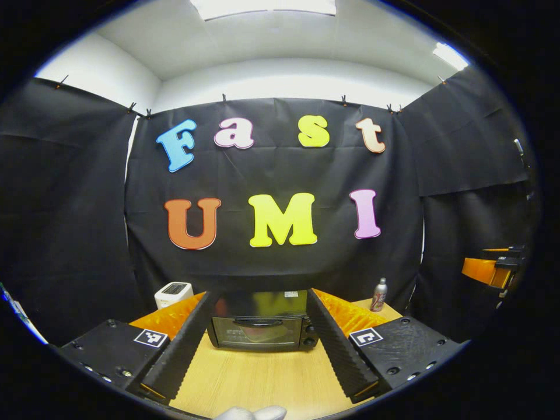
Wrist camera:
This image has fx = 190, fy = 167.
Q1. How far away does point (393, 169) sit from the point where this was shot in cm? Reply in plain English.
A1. I'd estimate 92 cm.

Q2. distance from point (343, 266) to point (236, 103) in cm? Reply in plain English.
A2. ~123 cm

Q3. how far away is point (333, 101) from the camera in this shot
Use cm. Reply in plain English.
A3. Its depth is about 100 cm.

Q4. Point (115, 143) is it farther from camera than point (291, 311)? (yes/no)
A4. yes

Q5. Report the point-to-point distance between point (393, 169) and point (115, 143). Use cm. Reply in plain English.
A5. About 161 cm.

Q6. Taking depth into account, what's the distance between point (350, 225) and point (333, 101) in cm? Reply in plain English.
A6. Looks like 91 cm.

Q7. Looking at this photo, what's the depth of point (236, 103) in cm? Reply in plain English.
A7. The camera is 96 cm from point (236, 103).

